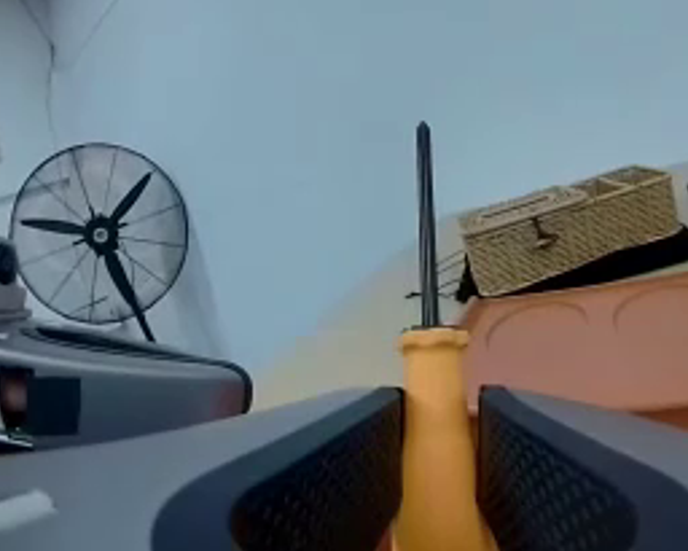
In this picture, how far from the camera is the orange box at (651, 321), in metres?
That's 0.235 metres.
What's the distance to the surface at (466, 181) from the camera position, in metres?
Looks like 1.037 metres.
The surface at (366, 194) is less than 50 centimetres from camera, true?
No.
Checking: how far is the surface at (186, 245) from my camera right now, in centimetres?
I'd say 196.0 centimetres.
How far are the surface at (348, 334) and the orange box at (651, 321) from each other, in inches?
Just about 17.6 inches.
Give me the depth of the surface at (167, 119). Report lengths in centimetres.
That's 173.0 centimetres.
